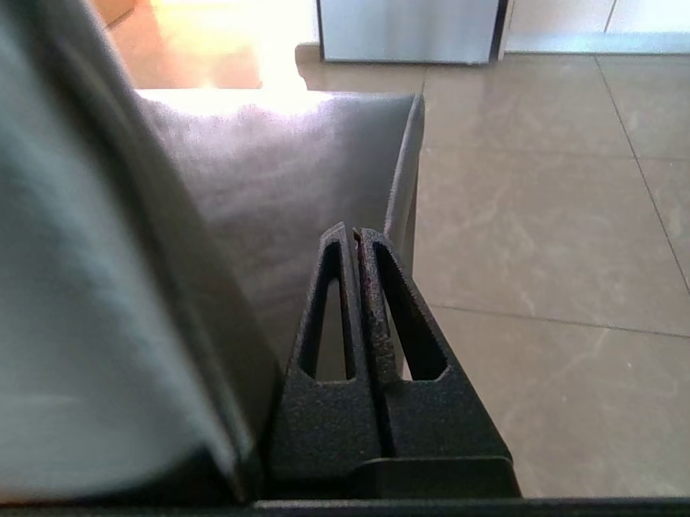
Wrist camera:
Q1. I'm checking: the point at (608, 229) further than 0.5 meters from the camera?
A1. yes

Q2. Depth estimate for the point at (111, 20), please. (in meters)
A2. 2.306 meters

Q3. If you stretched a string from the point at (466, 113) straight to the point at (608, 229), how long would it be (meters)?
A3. 0.609 meters

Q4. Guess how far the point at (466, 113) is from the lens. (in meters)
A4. 1.524 meters

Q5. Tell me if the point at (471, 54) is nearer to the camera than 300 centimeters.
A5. yes

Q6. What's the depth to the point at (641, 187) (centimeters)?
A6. 122.8 centimeters

